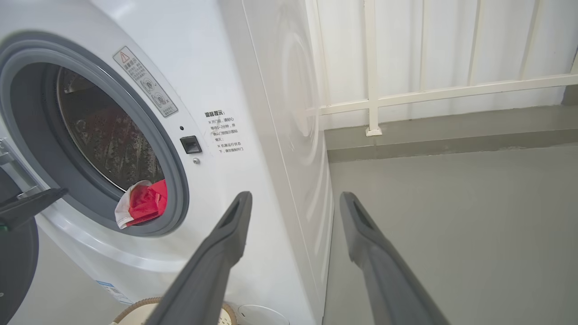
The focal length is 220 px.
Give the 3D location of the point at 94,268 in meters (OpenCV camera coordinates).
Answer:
(-0.451, 0.249, 0.493)

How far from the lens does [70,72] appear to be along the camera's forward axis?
14.29 inches

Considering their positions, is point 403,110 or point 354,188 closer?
point 354,188

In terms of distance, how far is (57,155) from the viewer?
0.387 m

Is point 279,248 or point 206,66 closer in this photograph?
point 206,66

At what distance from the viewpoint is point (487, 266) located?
48.1 cm

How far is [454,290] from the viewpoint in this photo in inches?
18.03

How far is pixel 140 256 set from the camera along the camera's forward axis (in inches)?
17.14

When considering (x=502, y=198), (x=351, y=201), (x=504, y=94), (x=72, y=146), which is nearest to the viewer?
(x=351, y=201)

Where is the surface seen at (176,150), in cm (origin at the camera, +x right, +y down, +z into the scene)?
(-14.0, -1.4, 27.5)

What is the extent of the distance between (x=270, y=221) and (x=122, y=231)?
0.323m

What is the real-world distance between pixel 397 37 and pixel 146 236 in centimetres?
96.8

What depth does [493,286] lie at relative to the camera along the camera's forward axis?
0.442 m

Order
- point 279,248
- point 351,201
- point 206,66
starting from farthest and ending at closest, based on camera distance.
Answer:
point 279,248 > point 206,66 > point 351,201

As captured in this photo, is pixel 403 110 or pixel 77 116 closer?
pixel 77 116

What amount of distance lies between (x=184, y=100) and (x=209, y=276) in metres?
0.193

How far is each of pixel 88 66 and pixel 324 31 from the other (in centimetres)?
77.7

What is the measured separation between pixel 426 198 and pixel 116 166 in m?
0.872

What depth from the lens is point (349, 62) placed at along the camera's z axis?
85.5 centimetres

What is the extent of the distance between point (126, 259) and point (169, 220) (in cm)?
19.7

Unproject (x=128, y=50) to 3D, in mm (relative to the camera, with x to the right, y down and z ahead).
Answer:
(-162, -113, 218)

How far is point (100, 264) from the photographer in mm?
474

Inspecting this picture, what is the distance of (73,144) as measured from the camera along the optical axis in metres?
0.417
